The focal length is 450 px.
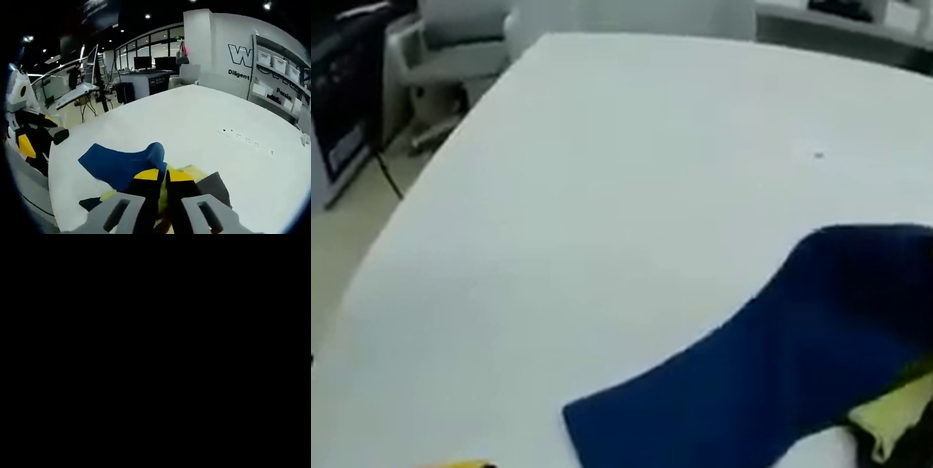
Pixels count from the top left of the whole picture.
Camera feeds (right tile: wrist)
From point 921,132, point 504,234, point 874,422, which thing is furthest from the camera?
point 921,132

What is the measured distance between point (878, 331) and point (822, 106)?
20.34 inches

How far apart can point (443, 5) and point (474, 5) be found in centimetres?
17.2

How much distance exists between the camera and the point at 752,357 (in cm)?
28.2

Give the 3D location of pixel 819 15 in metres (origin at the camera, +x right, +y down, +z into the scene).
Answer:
(0.890, -1.080, 1.837)

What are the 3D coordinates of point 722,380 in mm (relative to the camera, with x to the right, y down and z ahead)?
(62, 93, 271)

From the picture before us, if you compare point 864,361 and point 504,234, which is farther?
point 504,234

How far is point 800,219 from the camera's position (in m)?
0.414

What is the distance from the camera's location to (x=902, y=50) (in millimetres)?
2301

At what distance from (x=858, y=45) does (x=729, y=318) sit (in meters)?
2.716

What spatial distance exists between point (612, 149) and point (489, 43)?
1900 mm

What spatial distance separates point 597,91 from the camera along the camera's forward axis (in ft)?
2.207

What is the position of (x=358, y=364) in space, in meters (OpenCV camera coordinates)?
(-0.205, 0.090, 0.287)

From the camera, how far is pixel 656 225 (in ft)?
1.333

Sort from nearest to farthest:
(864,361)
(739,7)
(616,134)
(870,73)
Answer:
(864,361) < (616,134) < (870,73) < (739,7)

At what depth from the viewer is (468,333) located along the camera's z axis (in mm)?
312

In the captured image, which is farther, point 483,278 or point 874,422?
point 483,278

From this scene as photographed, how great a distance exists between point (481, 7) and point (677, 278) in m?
2.115

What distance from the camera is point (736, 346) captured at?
29.0 cm

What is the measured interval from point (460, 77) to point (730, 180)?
5.416ft

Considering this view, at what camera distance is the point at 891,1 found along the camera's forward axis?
186.0cm

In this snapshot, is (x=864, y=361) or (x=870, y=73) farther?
(x=870, y=73)

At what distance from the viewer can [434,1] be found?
1899mm
